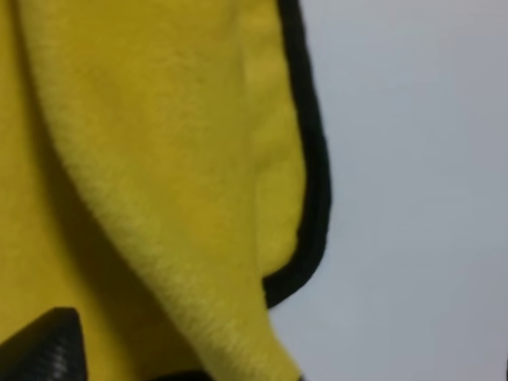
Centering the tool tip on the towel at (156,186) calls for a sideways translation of 3.3 cm left.
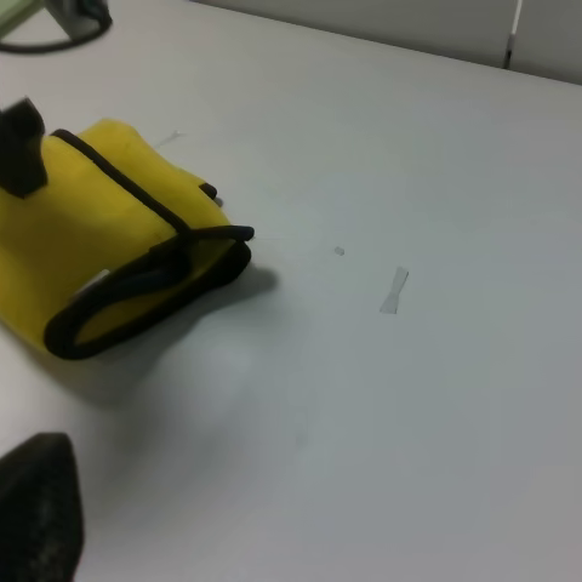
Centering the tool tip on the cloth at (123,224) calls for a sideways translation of 13.3 cm left.
